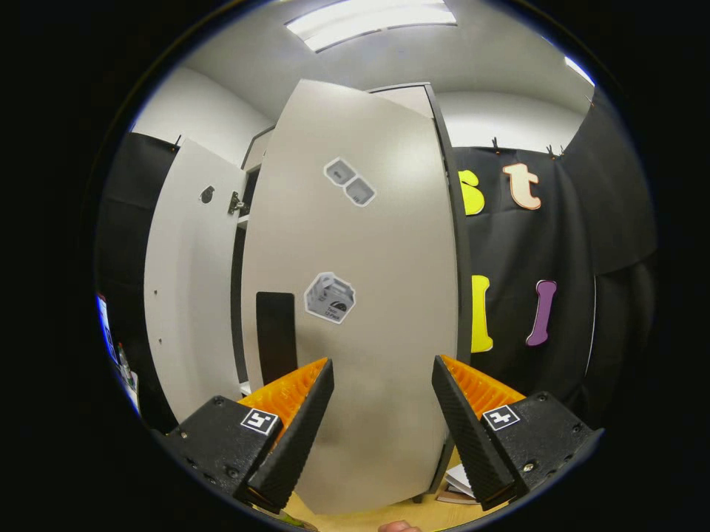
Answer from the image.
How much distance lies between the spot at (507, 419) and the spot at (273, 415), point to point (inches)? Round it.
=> 4 in
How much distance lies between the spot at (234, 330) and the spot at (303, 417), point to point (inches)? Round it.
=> 20 in
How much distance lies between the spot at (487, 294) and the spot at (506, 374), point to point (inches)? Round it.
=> 15 in
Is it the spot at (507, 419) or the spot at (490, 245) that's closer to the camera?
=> The spot at (507, 419)
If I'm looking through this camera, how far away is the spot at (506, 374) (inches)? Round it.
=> 23 in
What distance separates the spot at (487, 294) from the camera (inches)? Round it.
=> 26 in
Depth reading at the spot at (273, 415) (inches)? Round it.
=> 3 in
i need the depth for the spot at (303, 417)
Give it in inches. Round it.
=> 3 in
